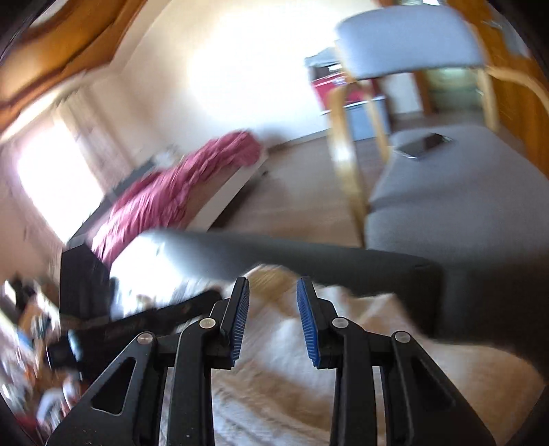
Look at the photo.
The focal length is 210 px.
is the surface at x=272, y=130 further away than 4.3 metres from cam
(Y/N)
N
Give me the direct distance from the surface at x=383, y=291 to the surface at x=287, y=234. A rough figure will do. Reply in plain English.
The distance from the surface at x=383, y=291 to the surface at x=287, y=234 is 1.1 metres.
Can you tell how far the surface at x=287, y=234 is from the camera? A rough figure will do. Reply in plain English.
Along the camera's viewing axis, the surface at x=287, y=234 is 1.2 metres out.
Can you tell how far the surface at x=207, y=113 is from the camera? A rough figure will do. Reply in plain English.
The camera sees the surface at x=207, y=113 at a depth of 2.6 metres.
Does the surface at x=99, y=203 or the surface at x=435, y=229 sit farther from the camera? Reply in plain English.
Looking at the surface at x=99, y=203 and the surface at x=435, y=229, the one further back is the surface at x=99, y=203.
